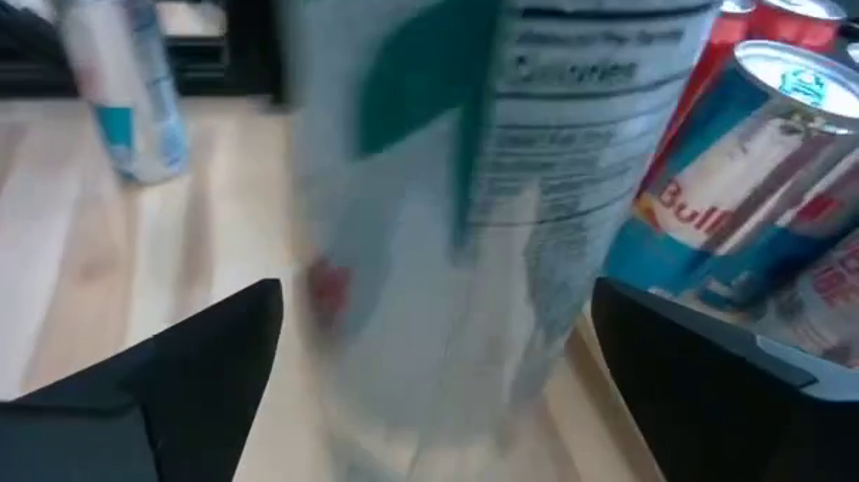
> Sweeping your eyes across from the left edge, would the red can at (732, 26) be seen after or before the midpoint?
After.
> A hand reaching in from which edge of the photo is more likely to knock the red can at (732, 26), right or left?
Right.
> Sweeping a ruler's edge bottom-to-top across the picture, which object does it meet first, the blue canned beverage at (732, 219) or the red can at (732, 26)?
The blue canned beverage.
